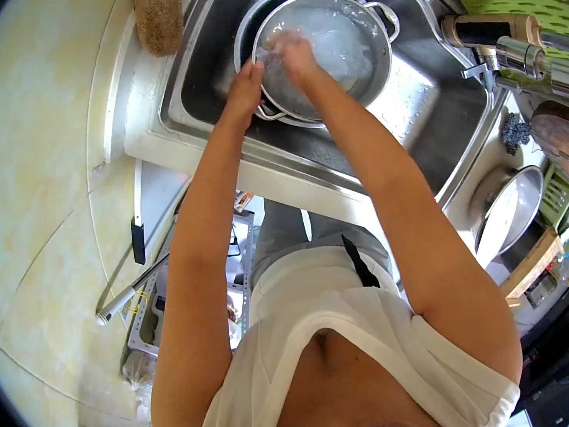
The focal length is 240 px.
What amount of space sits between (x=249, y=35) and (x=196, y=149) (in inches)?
9.87

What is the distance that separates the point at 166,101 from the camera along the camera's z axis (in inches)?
12.83

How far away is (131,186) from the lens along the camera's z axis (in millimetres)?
440

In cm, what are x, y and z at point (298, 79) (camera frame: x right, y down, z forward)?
(2.0, -22.2, 34.6)

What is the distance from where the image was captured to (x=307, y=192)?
16.64 inches

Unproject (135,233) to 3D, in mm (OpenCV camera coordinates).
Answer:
(-393, 58, 526)

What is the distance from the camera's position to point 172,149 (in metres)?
0.364

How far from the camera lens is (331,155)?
46.0cm

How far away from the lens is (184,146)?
0.365 meters

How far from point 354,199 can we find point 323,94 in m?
0.203

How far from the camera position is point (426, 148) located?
1.769 ft

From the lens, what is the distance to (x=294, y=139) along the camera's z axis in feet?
1.629

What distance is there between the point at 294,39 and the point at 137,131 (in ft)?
1.042

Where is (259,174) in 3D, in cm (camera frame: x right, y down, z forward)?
(-4.2, -6.6, 40.0)

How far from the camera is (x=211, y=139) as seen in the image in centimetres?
32.6

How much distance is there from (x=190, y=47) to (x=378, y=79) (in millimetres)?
355

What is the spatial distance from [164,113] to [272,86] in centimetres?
21.5

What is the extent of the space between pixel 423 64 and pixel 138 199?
0.756 m
